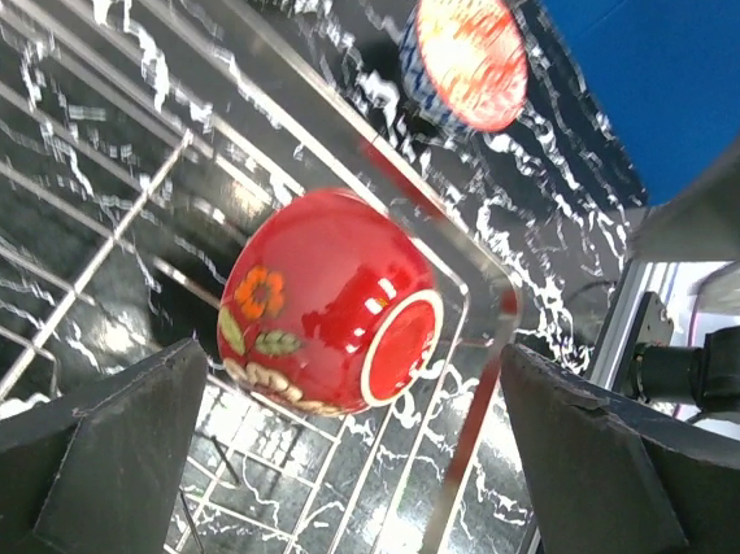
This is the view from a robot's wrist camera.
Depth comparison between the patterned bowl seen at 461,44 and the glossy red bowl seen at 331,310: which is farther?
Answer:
The patterned bowl.
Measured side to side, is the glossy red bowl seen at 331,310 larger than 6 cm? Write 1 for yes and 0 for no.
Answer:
1
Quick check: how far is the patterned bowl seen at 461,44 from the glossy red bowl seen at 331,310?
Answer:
31.1 cm.
